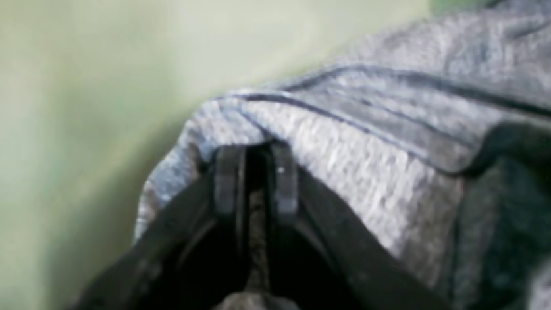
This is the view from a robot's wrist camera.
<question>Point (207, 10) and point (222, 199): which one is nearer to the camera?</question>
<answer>point (222, 199)</answer>
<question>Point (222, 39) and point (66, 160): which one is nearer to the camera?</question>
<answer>point (66, 160)</answer>
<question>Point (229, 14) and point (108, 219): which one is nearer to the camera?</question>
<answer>point (108, 219)</answer>
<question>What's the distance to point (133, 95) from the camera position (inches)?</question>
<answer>4.9</answer>
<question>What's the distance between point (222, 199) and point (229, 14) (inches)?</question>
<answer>3.5</answer>
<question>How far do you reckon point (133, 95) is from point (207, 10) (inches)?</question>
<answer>1.8</answer>
